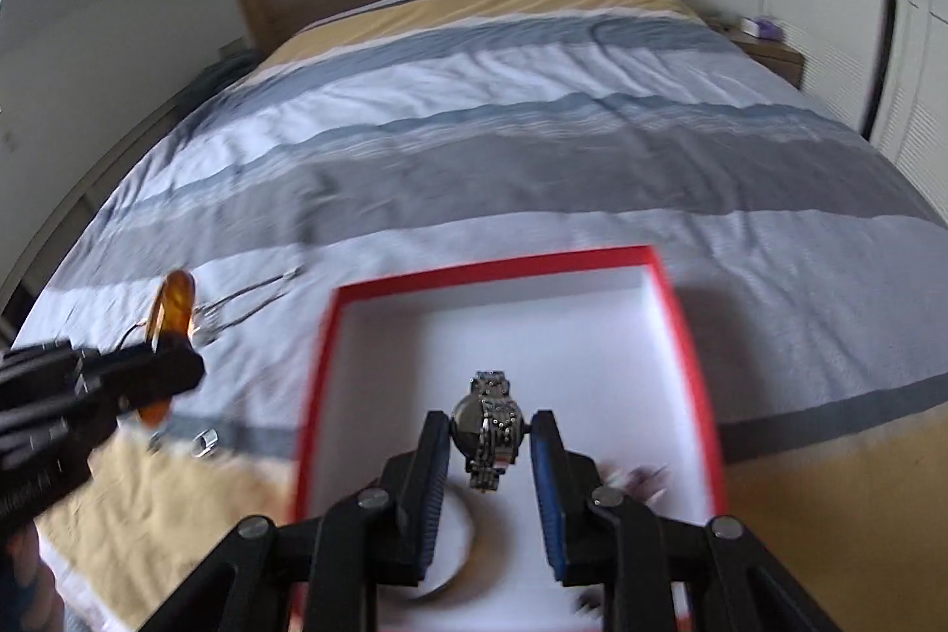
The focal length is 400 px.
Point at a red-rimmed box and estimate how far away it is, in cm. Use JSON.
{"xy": [588, 333], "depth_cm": 24.4}
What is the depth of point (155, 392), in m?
0.10
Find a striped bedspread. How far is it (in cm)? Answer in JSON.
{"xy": [508, 115], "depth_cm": 45.5}
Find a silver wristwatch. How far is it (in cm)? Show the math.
Location: (487, 418)
Opposite edges: (487, 371), (487, 489)
Span in the image = 489 − 371 = 118 px
True span ≈ 3.7 cm
Depth = focal length × true span ÷ span in the image = 400 × 3.7 ÷ 118 = 12.5 cm
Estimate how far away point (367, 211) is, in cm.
36.6
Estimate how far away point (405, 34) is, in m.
0.94
